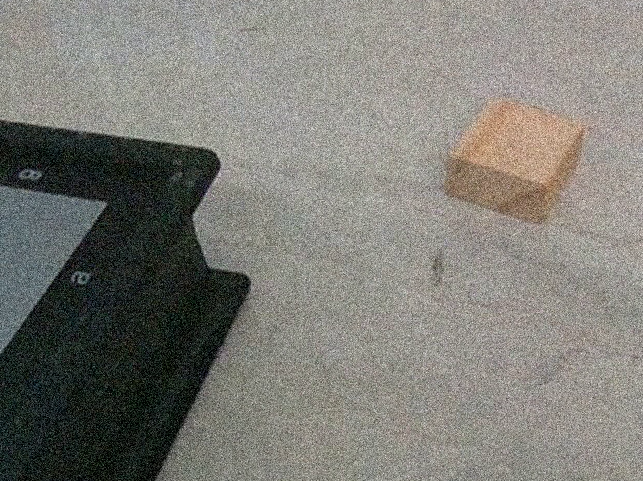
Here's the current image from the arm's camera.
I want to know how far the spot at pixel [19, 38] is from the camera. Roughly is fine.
31 centimetres.
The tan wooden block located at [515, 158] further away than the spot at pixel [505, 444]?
Yes.
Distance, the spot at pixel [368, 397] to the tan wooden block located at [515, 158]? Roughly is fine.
8 centimetres.
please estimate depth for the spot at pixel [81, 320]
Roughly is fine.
15 centimetres.
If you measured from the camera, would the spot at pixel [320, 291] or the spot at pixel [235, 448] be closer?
The spot at pixel [235, 448].
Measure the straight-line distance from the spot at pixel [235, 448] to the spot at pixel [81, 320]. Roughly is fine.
5 centimetres.
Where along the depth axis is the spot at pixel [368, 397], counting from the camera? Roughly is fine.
18 centimetres.
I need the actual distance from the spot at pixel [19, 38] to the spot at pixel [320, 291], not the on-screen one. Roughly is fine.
17 centimetres.
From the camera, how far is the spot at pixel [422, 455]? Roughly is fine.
17 centimetres.
